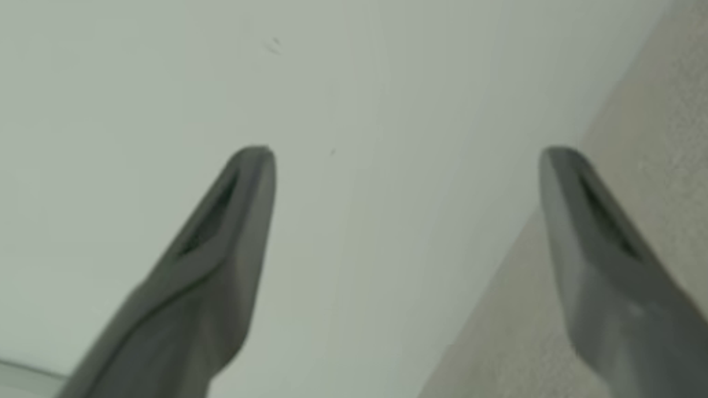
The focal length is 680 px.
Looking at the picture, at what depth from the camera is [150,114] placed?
0.719m

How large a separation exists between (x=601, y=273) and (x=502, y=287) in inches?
17.79

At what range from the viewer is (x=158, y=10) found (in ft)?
2.093

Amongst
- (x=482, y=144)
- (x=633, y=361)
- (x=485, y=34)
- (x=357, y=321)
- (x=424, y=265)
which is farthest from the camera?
(x=357, y=321)

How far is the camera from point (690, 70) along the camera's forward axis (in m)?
0.329

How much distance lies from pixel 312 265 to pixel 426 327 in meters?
0.167

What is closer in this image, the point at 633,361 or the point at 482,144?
the point at 633,361

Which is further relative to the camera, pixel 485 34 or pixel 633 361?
pixel 485 34

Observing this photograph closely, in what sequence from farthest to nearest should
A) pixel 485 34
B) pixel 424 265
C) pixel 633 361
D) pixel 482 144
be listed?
pixel 424 265, pixel 482 144, pixel 485 34, pixel 633 361

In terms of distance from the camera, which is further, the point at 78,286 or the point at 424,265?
the point at 78,286

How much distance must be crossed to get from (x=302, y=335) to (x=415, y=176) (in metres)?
0.311

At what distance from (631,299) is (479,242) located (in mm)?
690

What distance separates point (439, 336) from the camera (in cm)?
87.1

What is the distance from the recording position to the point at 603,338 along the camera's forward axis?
80mm

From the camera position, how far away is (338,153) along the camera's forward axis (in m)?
0.711

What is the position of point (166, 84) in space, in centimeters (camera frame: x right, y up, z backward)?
(-19.1, 11.8, -69.1)

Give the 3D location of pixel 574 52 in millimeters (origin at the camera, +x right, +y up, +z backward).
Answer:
(202, 134, -593)

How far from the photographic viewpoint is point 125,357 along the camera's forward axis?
7.5 cm

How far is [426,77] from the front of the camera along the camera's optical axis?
636 millimetres

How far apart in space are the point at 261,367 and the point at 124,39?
1.656ft

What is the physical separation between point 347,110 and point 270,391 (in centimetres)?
50.0

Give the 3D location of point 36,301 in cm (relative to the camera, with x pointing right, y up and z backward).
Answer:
(-42.8, -13.6, -94.8)

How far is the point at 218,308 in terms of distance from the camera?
86mm
